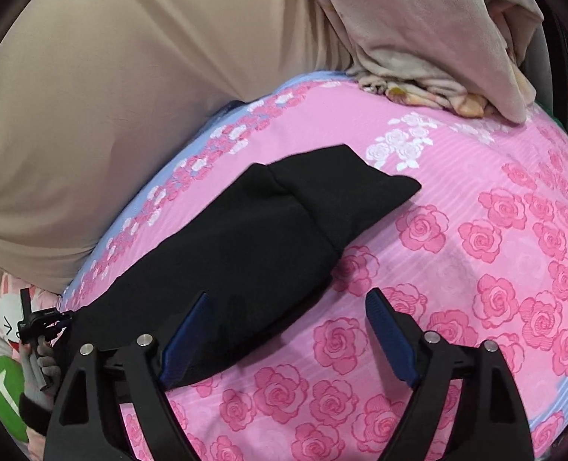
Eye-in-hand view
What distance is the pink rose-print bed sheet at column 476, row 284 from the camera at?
87 mm

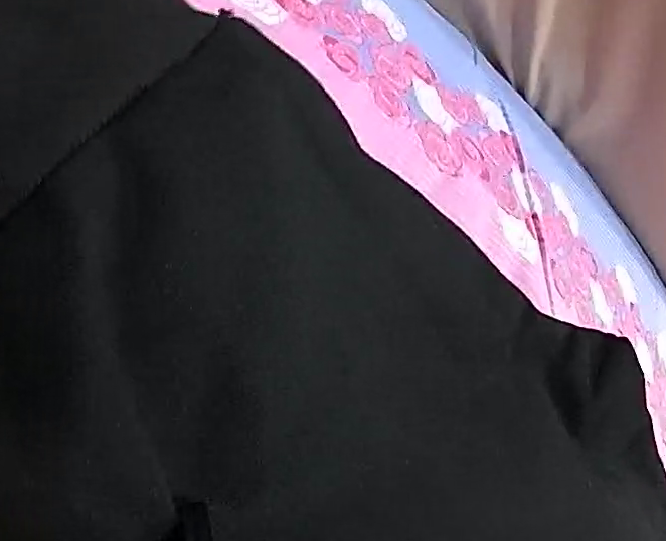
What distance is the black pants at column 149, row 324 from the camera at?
115 mm

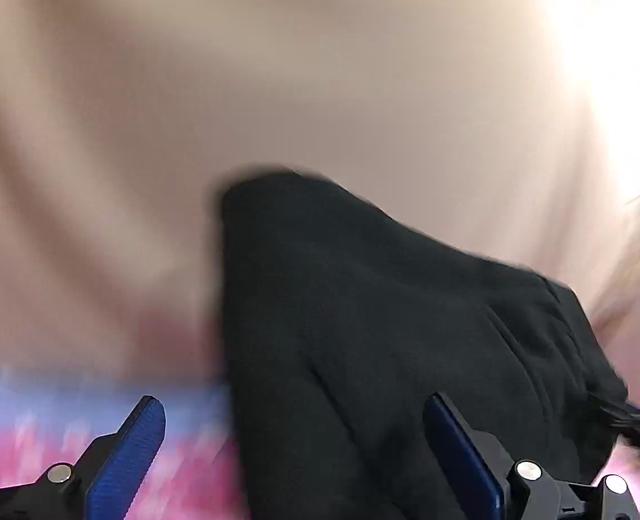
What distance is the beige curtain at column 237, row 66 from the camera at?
262 mm

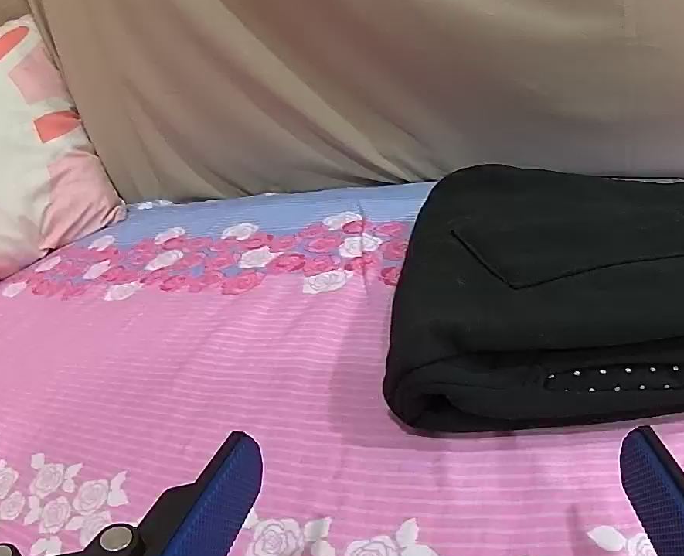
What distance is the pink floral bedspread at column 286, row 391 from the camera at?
253 mm

